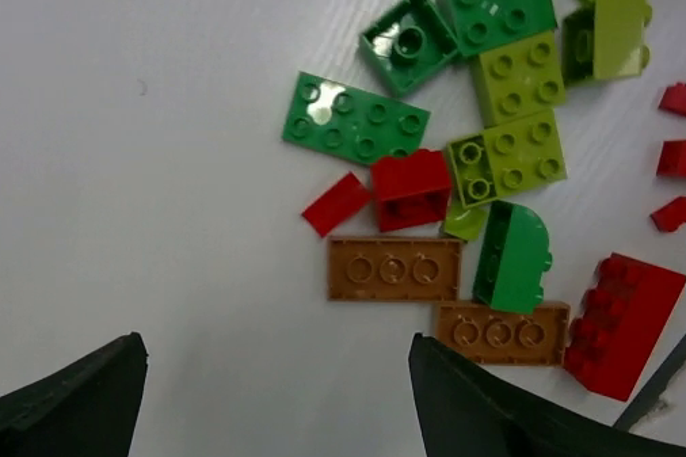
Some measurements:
- How long is the red block at [633, 299]?
- around 6.2 cm
